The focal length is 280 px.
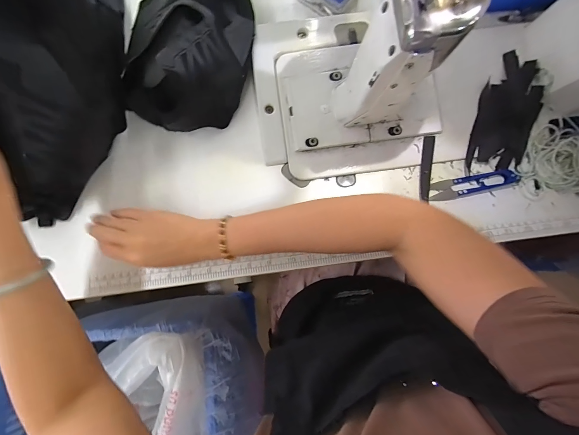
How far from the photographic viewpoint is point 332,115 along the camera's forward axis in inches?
14.83

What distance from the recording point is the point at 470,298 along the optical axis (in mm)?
233

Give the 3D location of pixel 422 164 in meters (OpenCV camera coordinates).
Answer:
(0.179, -0.071, 0.382)

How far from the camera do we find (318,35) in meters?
0.40

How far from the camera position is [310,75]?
0.39m

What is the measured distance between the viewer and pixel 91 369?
298mm

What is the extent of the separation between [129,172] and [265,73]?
0.23 metres

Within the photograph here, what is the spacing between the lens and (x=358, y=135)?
37.7cm

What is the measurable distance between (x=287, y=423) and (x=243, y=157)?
308 millimetres

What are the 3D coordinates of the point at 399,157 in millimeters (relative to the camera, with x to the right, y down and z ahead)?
(150, -81, 386)

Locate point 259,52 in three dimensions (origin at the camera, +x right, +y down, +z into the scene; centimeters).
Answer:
(-4.2, -23.0, 39.5)

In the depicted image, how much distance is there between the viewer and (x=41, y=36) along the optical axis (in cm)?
27.4

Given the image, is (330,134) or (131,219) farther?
(330,134)

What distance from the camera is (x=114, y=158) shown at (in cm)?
38.9

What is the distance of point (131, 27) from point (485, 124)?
1.754 ft

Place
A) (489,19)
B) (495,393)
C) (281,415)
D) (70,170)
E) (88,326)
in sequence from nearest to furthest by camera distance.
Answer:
(495,393), (281,415), (70,170), (489,19), (88,326)

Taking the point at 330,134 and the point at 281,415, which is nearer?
the point at 281,415

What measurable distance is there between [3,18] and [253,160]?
26.9 centimetres

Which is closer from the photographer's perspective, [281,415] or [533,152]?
[281,415]

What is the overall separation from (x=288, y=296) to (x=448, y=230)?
14.41 inches

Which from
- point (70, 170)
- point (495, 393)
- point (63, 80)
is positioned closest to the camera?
point (495, 393)

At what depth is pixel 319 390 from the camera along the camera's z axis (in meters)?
0.26

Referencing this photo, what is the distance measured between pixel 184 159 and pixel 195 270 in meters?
0.16
